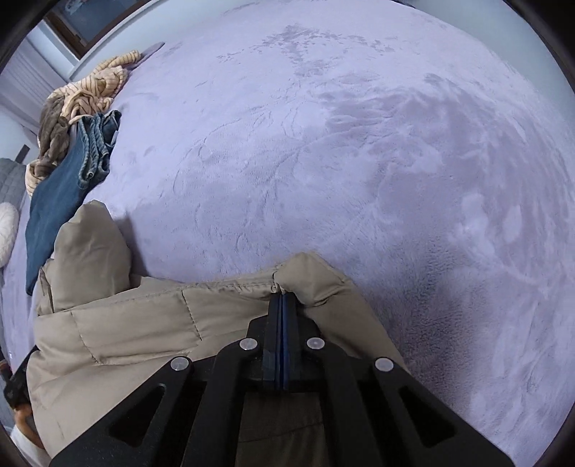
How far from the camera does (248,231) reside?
0.429 feet

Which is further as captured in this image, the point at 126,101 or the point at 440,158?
the point at 126,101

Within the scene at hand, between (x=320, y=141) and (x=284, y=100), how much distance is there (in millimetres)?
73

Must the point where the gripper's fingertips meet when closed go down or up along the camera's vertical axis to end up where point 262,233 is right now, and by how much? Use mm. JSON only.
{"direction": "up", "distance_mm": 43}

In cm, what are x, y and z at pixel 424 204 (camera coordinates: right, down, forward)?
(8.2, -2.3, 10.8)

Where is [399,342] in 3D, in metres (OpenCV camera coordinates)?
(0.058, 0.048, 0.092)

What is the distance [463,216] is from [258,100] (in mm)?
201

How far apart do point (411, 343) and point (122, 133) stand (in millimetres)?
463

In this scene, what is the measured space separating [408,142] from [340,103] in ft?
0.216

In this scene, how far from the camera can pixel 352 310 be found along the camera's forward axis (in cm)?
9.6

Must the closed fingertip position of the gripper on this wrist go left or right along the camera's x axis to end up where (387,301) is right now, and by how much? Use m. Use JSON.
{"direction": "right", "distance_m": 0.051}

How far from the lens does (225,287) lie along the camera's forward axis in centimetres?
11.2

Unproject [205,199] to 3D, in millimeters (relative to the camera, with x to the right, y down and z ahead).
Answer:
(-54, -32, 148)

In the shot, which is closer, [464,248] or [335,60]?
[464,248]

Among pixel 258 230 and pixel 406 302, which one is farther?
pixel 258 230

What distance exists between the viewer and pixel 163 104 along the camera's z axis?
0.868ft

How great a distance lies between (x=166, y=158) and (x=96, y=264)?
125 millimetres

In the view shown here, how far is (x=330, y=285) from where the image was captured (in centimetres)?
10.1

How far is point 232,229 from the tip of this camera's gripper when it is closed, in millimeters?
56

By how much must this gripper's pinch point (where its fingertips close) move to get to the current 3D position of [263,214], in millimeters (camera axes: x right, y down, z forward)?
(-12, -55, 2)

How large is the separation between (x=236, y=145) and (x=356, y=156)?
0.093 metres

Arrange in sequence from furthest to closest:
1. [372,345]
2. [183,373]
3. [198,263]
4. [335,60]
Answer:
[335,60] → [198,263] → [372,345] → [183,373]

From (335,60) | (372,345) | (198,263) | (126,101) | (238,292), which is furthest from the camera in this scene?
(126,101)

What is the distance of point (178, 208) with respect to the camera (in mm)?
154

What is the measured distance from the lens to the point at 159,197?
167mm

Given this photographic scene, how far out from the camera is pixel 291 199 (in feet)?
0.427

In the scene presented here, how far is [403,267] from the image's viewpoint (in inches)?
4.02
